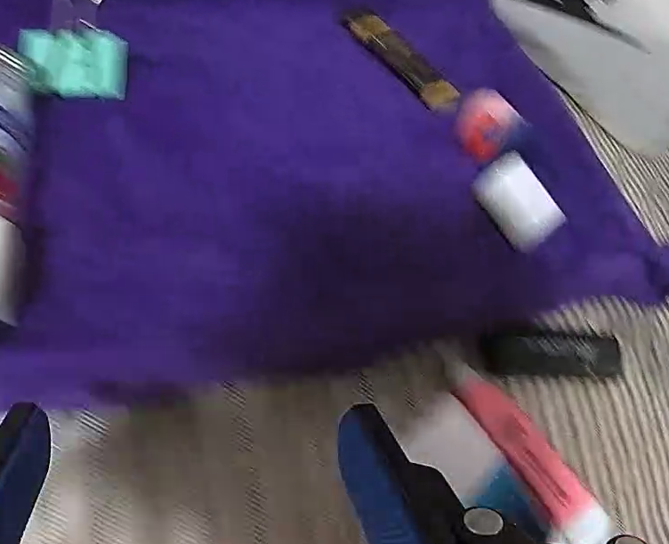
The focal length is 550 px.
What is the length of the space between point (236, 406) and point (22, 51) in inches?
6.91

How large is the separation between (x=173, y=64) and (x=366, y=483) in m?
0.208

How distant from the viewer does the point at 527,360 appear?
0.213 metres

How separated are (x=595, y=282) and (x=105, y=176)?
0.202m

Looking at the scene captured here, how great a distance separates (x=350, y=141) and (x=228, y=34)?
8.6 cm

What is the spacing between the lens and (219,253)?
194mm

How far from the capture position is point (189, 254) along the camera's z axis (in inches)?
7.49

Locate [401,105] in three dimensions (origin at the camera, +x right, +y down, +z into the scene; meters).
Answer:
(0.037, -0.083, 0.268)

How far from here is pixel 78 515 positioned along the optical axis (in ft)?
0.461

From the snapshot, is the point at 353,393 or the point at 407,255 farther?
the point at 407,255

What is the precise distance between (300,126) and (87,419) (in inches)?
6.02

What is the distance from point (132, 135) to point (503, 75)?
204mm

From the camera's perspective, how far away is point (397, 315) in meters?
0.167

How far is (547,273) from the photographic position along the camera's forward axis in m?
0.197

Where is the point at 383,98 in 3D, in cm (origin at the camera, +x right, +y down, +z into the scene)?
(2.8, -8.6, 26.7)

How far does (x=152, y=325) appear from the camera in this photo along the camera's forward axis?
0.173 m

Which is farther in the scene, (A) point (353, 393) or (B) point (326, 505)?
(A) point (353, 393)

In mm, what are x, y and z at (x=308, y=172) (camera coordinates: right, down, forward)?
(-10, -41, 226)

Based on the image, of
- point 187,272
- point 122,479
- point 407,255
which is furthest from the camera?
point 407,255

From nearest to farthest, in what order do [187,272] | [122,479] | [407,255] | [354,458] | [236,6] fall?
1. [354,458]
2. [122,479]
3. [187,272]
4. [407,255]
5. [236,6]

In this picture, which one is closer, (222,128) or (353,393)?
(353,393)

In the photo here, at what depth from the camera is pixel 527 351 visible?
0.214 meters

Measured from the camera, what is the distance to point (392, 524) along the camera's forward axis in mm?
85
